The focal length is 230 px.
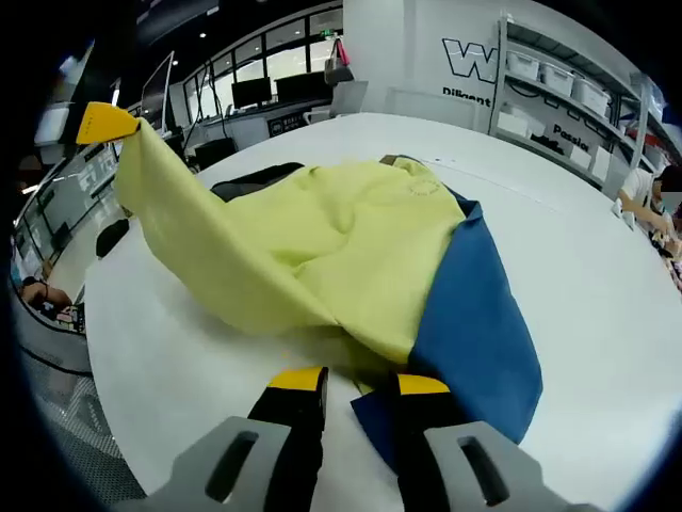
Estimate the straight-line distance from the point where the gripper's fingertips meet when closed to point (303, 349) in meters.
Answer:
0.044

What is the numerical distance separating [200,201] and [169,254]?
0.138 ft

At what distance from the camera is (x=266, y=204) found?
0.731ft

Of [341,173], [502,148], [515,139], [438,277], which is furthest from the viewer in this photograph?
[515,139]

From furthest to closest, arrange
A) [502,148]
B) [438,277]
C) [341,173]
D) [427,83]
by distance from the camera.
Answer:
1. [427,83]
2. [502,148]
3. [341,173]
4. [438,277]

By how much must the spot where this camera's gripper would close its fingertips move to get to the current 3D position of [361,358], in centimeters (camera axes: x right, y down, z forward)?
(-0.7, 0.0, 0.1)

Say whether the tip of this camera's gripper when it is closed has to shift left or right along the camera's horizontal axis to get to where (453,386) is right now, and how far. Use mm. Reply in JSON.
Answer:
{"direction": "right", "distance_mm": 36}

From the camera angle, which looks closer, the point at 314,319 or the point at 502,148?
the point at 314,319

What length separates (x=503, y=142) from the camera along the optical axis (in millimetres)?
644

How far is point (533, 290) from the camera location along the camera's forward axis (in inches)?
6.28

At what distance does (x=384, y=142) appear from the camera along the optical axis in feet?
1.496

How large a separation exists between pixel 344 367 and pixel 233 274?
0.081 m

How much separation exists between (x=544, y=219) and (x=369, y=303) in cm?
32.2

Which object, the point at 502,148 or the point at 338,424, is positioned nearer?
the point at 338,424

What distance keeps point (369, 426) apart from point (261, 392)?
0.215 ft

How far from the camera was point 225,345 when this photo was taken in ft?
0.431

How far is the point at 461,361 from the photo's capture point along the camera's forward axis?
3.90 inches

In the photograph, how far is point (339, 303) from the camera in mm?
126

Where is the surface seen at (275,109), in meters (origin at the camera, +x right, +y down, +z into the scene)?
(-0.723, -1.449, 1.602)

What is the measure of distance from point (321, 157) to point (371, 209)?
9.65 inches

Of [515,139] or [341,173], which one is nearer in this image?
[341,173]

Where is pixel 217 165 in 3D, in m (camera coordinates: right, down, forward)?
(-0.326, -0.242, 0.427)

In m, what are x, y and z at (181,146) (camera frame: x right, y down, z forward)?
(-0.573, -0.400, 0.501)

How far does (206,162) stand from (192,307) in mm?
2506

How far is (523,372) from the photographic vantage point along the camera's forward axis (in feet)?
0.317

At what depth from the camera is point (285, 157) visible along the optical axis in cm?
40.1

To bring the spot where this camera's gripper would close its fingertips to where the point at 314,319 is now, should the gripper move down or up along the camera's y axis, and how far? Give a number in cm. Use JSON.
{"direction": "up", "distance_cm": 2.8}
